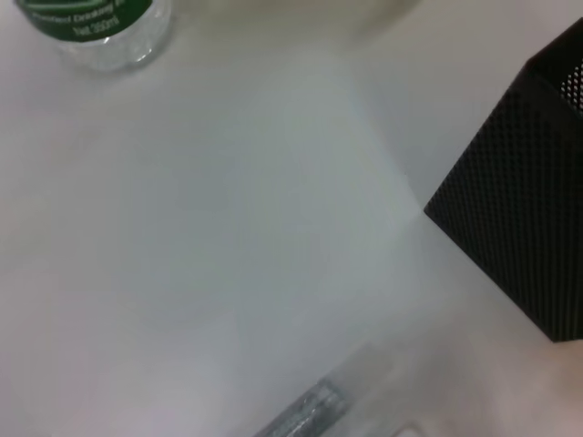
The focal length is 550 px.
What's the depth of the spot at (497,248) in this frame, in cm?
Approximately 19.1 cm.

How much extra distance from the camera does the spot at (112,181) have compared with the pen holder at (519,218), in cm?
Approximately 6.0 cm.

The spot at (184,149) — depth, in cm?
Approximately 23.1 cm.

